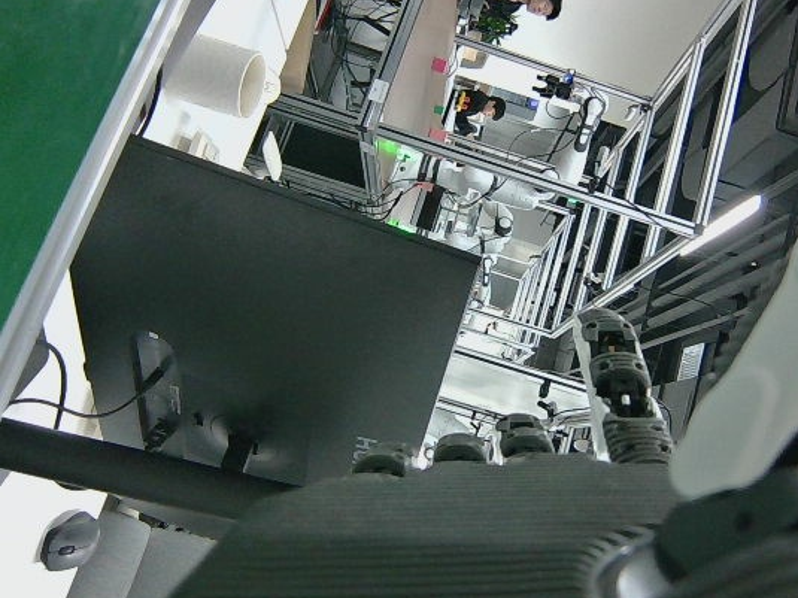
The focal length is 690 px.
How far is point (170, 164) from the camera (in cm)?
48.3
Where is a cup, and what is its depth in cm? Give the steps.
Location: (220, 75)
Opposite edges: (208, 106), (228, 44)
Size in pixels = sqrt((228 - 208)**2 + (106 - 44)**2) = 65 px
Actual size ~ 7.8 cm
Depth = focal length * actual size / size in pixels = 690 * 7.8 / 65 = 82.8 cm
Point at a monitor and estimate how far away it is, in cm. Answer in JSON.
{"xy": [296, 319], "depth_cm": 53.7}
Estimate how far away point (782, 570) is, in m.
0.07
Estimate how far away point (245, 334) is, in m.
0.56
